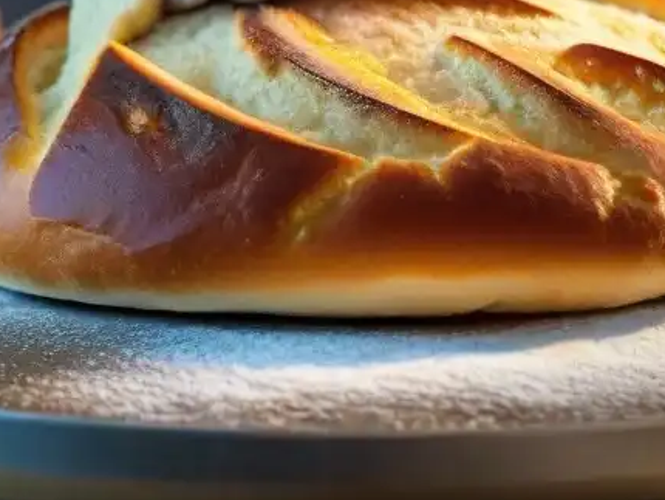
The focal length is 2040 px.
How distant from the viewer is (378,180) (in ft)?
2.97

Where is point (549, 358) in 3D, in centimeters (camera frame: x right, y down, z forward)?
(9, 5, 85)

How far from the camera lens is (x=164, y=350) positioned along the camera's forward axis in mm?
883

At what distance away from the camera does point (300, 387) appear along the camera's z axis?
2.70 feet

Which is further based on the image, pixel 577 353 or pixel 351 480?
pixel 577 353

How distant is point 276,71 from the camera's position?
990mm

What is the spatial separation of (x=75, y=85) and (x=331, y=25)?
0.45 feet

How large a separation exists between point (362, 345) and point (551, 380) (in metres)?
0.09

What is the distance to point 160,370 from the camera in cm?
85

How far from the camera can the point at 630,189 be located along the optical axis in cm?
93

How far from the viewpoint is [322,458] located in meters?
0.72

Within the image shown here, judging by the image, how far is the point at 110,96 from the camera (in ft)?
3.17

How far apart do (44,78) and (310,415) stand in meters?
0.40

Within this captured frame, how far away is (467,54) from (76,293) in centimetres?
23

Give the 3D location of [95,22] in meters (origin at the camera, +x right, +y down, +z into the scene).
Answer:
(-0.13, -0.12, 1.12)

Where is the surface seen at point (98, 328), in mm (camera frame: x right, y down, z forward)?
(-105, 35, 922)

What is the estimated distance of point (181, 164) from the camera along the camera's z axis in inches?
36.6

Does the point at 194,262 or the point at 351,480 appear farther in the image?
the point at 194,262

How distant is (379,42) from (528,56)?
78 mm

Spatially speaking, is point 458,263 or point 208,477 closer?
point 208,477

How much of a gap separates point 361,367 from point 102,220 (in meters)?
0.16
